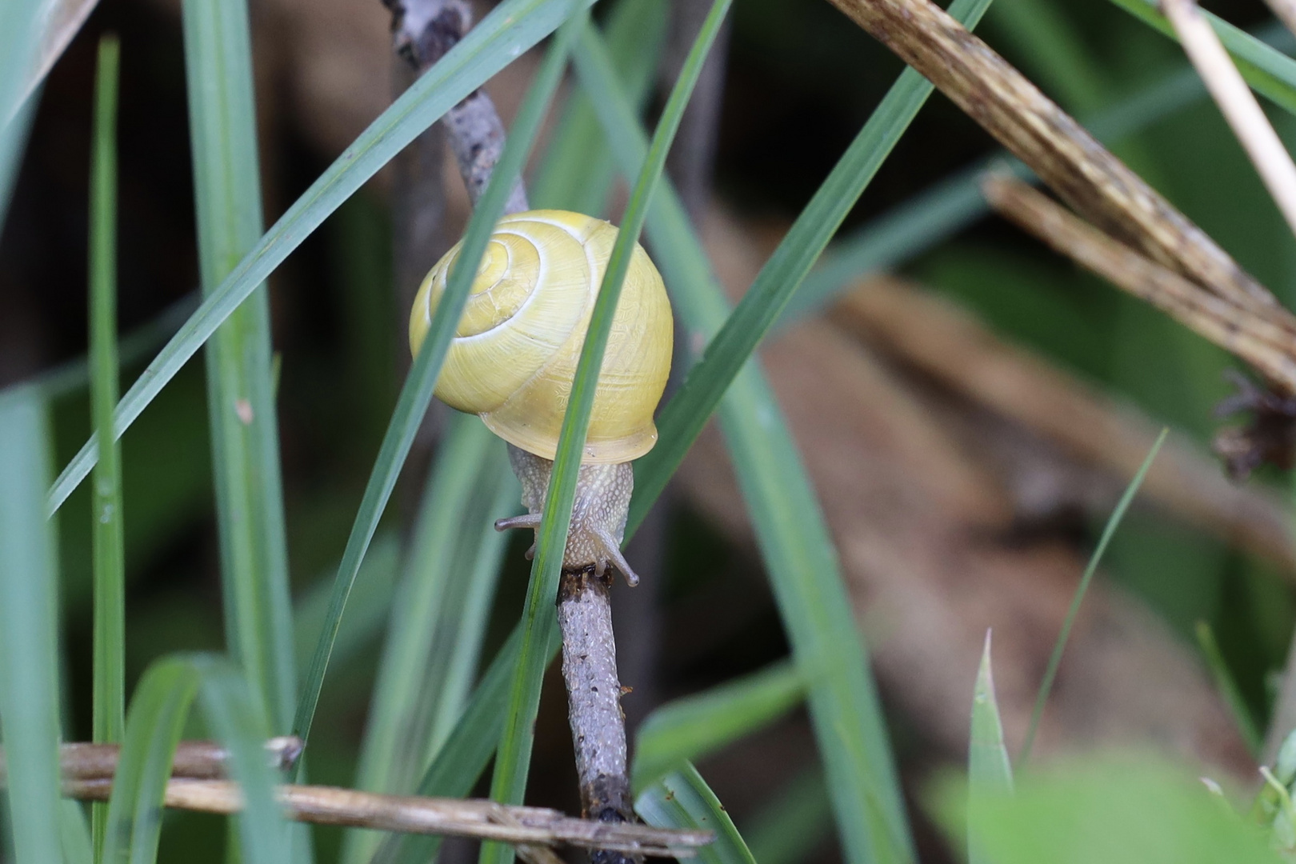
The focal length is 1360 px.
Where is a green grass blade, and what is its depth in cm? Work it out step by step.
Pixel: (1080, 598)
Edges: (1018, 768), (1162, 429)
Apparent size = √((1162 - 1018)² + (768 - 429)²) = 368 px
Real size ≈ 2.6 cm
Distance = focal length · real size / apparent size = 1360 · 2.6 / 368 = 9.6 cm
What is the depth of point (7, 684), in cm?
7.7
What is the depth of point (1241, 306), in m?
0.099
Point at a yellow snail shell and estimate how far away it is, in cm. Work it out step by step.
Pixel: (550, 337)
Edges: (457, 244), (656, 438)
Apparent size = √((656 - 457)² + (438 - 244)²) = 278 px
Real size ≈ 2.1 cm
Distance = focal length · real size / apparent size = 1360 · 2.1 / 278 = 10.3 cm
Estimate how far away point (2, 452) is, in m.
0.077
